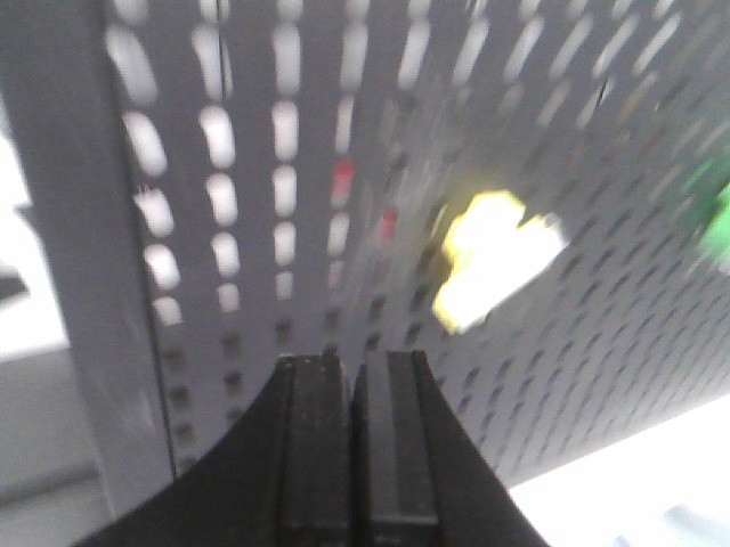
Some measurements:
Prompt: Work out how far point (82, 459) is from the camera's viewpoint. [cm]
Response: 22.5 centimeters

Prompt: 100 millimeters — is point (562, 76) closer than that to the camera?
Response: nope

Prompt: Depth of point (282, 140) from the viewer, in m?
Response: 0.138 meters

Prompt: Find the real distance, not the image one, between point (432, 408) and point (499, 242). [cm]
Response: 9.1 centimeters

